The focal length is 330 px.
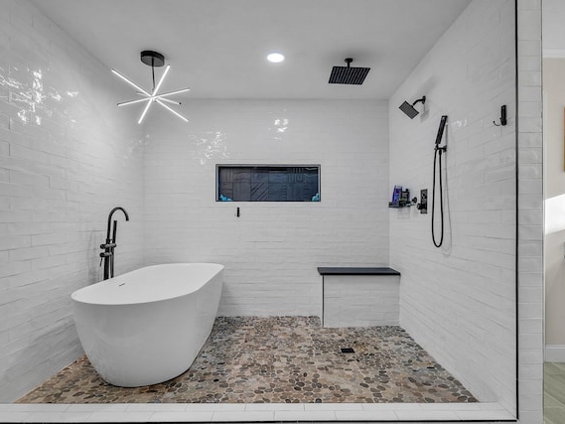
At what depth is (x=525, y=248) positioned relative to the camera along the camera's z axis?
165cm

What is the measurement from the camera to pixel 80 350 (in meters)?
2.67

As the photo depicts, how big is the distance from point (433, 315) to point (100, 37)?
11.0ft

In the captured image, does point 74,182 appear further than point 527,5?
Yes

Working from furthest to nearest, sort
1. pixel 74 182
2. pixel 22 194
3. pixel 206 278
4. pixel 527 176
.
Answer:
pixel 206 278 > pixel 74 182 > pixel 22 194 > pixel 527 176

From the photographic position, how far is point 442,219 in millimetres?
2412

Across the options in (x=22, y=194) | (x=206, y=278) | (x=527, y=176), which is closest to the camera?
(x=527, y=176)

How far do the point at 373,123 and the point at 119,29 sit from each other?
263cm

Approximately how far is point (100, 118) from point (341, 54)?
7.15 feet

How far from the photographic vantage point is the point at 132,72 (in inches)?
122

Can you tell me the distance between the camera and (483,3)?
6.34 ft

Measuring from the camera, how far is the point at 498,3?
180 centimetres

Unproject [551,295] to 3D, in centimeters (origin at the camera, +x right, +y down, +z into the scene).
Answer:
(221, 68, 262)

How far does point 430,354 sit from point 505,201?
1.48m

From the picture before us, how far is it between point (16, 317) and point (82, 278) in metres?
0.65

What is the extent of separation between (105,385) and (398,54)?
3.30 m

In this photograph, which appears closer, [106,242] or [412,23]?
[412,23]

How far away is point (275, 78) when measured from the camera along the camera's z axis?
10.5 ft

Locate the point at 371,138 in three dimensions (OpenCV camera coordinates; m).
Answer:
(1.04, -0.85, 3.74)

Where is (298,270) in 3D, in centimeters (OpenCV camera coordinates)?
(19, 67, 373)

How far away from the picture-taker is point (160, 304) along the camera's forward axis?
2005mm

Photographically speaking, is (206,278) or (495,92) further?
(206,278)

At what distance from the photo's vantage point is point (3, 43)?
1943 mm
